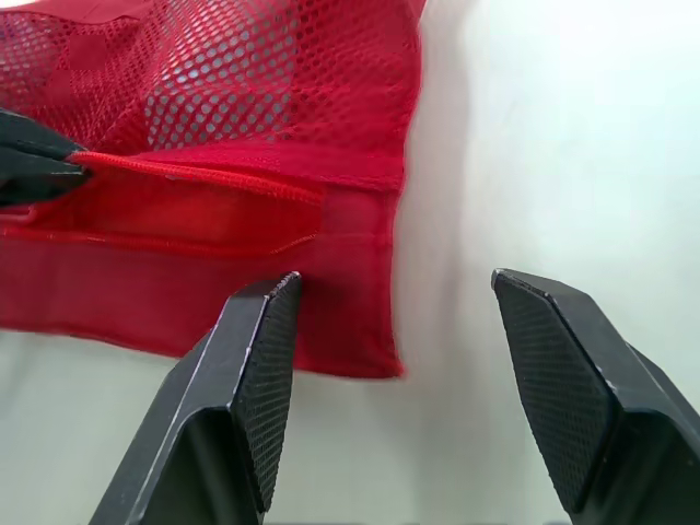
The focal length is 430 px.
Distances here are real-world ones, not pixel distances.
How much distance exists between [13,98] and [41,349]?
0.336ft

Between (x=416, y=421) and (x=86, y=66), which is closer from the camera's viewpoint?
(x=416, y=421)

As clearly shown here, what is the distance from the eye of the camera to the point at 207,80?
134mm

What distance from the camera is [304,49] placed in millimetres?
131

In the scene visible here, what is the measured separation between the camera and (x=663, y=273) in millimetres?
96

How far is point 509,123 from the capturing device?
0.13 metres

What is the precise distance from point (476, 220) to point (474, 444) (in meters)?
0.06

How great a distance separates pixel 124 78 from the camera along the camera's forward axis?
158mm

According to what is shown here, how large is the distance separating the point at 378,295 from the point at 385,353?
0.048ft

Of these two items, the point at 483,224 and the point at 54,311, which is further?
the point at 54,311

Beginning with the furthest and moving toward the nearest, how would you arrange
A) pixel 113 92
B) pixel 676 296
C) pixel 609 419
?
1. pixel 113 92
2. pixel 676 296
3. pixel 609 419

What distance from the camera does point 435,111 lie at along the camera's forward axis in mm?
136

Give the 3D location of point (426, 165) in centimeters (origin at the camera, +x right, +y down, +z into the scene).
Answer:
(2.2, -2.9, 12.8)

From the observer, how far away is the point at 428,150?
130 mm

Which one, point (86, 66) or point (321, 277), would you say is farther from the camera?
point (86, 66)

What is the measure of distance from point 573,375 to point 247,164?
0.09m

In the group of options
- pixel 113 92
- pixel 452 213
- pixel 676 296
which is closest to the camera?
pixel 676 296

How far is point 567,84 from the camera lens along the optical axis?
4.93 inches

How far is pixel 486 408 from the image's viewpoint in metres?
0.10

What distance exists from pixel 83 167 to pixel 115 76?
0.05 m

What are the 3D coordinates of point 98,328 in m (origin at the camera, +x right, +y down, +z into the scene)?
(-0.086, 0.022, 0.143)

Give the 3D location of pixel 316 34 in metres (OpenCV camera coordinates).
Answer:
(-0.011, -0.071, 0.132)

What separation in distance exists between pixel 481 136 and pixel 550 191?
0.03 m
